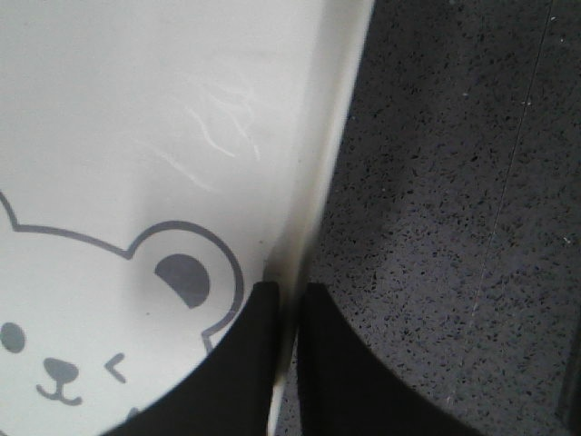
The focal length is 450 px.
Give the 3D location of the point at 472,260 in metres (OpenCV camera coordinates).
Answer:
(0.100, 0.032, 0.247)

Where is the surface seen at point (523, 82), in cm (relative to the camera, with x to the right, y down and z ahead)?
(13.0, -6.6, 25.2)

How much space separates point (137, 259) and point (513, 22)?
0.240m

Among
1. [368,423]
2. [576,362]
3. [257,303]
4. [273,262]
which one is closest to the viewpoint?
[368,423]

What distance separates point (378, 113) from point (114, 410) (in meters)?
0.197

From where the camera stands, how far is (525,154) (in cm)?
24.8

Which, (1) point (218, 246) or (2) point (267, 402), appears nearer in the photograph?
(2) point (267, 402)

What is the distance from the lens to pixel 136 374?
0.136 meters

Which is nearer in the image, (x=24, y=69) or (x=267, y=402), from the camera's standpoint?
(x=267, y=402)

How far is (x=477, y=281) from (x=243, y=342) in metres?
0.196

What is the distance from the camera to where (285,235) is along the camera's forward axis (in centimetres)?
12.8

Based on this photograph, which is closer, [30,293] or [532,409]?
[30,293]

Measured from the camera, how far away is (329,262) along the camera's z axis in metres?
0.256

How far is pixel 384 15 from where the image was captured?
263 millimetres

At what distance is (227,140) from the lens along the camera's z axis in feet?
0.418

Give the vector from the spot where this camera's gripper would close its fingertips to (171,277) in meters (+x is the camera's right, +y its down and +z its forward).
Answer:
(-0.036, -0.007, 0.016)

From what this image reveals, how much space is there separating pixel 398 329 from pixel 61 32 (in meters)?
0.210

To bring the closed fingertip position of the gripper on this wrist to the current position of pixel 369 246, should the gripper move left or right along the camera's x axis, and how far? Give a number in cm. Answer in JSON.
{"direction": "right", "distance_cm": 4.6}

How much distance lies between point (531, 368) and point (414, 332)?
6.2cm

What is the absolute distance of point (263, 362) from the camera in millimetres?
79

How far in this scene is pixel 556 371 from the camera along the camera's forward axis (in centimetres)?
23.6

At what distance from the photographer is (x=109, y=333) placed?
0.137 m

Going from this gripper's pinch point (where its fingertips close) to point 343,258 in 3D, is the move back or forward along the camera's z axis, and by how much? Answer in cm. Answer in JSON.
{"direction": "forward", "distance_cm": 13.5}

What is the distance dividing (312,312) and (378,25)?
0.213 meters

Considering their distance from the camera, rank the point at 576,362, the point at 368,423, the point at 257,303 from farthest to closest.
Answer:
the point at 576,362 → the point at 257,303 → the point at 368,423

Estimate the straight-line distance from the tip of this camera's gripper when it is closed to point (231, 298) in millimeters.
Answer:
22

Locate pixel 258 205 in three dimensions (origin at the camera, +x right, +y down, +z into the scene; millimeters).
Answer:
(-9, 1, 129)
